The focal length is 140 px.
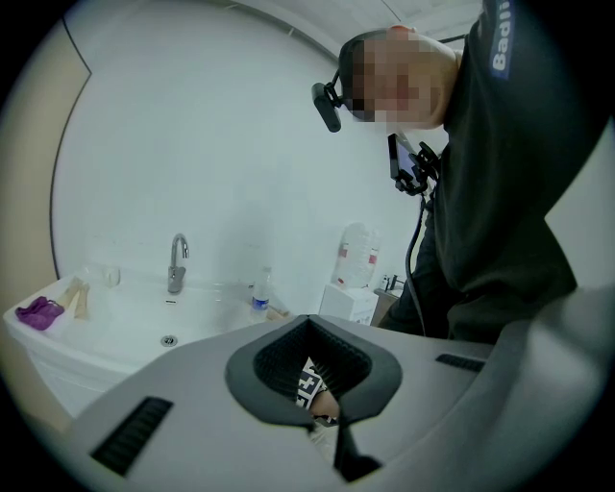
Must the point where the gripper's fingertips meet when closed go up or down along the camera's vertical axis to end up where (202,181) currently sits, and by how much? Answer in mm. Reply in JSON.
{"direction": "up", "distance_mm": 345}

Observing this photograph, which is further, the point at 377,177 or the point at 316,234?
the point at 377,177

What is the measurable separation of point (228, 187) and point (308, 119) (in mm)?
690

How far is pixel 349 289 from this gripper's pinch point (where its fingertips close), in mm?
917

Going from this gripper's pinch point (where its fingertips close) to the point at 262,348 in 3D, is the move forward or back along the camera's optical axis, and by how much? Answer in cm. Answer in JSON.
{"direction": "back", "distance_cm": 4.7}

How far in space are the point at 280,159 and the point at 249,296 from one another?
74.1cm

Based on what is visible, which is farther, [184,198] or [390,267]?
[390,267]

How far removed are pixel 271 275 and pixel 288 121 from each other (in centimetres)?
91.4

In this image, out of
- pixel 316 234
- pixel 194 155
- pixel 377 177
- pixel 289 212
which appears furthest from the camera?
pixel 377 177

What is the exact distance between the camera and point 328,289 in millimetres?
1008

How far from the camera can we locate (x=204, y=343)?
0.060m

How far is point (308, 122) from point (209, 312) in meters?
1.195

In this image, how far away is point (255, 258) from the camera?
73.1 cm

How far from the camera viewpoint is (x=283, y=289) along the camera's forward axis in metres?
0.856

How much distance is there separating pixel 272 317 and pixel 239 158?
2.429ft

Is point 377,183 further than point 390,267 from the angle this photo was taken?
No

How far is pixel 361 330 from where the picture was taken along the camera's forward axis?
0.274ft

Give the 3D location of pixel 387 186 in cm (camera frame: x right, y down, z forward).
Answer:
(85.7, -64.1, 136.0)

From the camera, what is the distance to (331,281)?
1061 millimetres

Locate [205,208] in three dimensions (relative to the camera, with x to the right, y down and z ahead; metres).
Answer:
(-0.454, -0.174, 0.556)

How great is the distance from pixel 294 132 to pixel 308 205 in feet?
1.502

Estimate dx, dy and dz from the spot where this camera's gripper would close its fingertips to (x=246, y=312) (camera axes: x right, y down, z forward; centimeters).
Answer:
(-28.7, 25.0, 49.4)

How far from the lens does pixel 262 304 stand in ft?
1.612

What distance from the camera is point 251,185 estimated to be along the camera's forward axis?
659 millimetres

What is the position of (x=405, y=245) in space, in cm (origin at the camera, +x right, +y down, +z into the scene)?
(141.9, -2.2, 184.5)

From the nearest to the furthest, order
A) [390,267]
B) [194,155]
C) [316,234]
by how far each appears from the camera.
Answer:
[194,155] < [316,234] < [390,267]

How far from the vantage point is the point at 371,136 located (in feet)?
3.694
